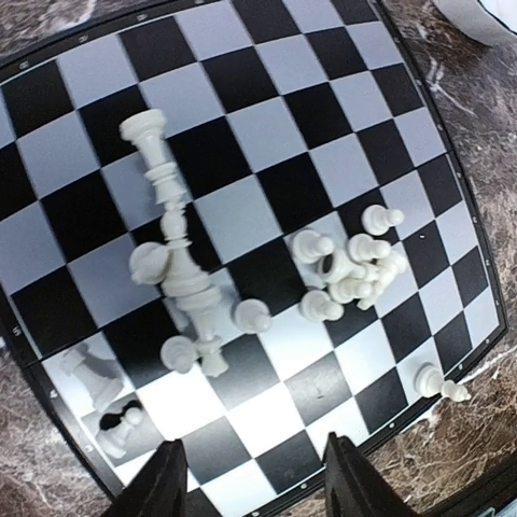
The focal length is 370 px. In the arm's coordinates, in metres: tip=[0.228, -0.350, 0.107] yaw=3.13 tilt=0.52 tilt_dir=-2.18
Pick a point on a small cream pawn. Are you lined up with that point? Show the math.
Small cream pawn: pixel (317, 307)
Going straight down, the gripper lands at: (204, 378)
Offset right in the picture ≈ 0.050 m
Offset up in the picture ≈ 0.032 m
Picture right, in the arm's axes = (cos(yaw), sin(yaw)) = (cos(3.13), sin(3.13)) = (-1.000, 0.012)
Picture up, in the arm's axes = (-sin(yaw), cos(yaw)) = (-0.012, -1.000)
Move = offset right × picture right + offset up × picture up = 0.050 × (-1.000, 0.012) + 0.032 × (-0.012, -1.000) = (-0.050, -0.031) m
New position = tip + move = (0.228, -0.350) + (-0.050, -0.031) = (0.178, -0.381) m
Length of the move = √((-0.050)² + (-0.031)²) = 0.059 m
Lined up (within 0.02 m)? 0.059 ≥ 0.02, so no
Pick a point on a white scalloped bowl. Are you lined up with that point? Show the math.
White scalloped bowl: pixel (494, 22)
Going straight down, the gripper lands at: (204, 378)
Offset right in the picture ≈ 0.209 m
Offset up in the picture ≈ 0.229 m
Picture right, in the arm's axes = (cos(yaw), sin(yaw)) = (cos(3.13), sin(3.13)) = (-1.000, 0.012)
Picture up, in the arm's axes = (-sin(yaw), cos(yaw)) = (-0.012, -1.000)
Move = offset right × picture right + offset up × picture up = 0.209 × (-1.000, 0.012) + 0.229 × (-0.012, -1.000) = (-0.212, -0.226) m
New position = tip + move = (0.228, -0.350) + (-0.212, -0.226) = (0.016, -0.576) m
Length of the move = √((-0.212)² + (-0.226)²) = 0.310 m
Lined up (within 0.02 m)? 0.310 ≥ 0.02, so no
